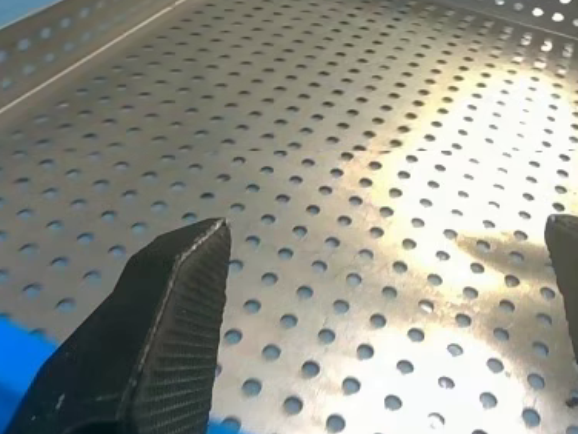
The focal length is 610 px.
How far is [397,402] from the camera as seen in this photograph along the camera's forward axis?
0.203 meters

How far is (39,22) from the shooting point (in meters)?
0.309

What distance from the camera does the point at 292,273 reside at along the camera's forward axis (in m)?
0.244

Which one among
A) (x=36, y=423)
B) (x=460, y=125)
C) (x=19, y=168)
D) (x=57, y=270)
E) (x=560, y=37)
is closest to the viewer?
(x=36, y=423)

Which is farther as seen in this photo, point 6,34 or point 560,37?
point 560,37

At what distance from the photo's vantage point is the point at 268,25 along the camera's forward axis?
0.396 m

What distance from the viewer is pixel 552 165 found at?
30.1cm

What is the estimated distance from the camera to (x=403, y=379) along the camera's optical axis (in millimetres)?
208

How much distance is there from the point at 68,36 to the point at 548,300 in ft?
0.908

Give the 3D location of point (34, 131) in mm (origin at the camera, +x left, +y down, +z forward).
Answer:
(123, -42, 295)

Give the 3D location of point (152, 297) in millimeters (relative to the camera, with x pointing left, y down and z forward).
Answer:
(17, 10, 77)

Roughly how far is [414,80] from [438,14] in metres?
0.103

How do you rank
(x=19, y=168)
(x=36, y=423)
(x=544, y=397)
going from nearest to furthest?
(x=36, y=423) → (x=544, y=397) → (x=19, y=168)

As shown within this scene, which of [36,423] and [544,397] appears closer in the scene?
[36,423]

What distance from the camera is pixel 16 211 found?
259mm

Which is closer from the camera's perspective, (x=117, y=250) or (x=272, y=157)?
(x=117, y=250)

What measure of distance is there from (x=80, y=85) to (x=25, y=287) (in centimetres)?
13.6

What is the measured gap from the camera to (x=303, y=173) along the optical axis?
28.6 cm

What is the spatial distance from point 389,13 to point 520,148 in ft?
0.543

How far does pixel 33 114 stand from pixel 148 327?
266 millimetres

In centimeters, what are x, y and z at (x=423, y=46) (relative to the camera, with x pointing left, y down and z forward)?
(-9.0, -11.3, 39.2)

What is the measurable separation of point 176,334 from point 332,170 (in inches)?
8.64

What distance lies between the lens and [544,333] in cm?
22.1
